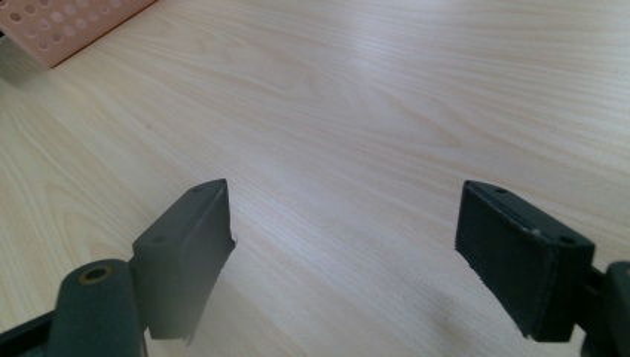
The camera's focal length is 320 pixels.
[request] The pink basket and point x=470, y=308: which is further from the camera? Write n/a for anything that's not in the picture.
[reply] Looks like the pink basket.
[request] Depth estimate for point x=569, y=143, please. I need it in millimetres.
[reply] 165 mm, roughly.
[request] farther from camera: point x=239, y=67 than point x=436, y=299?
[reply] Yes
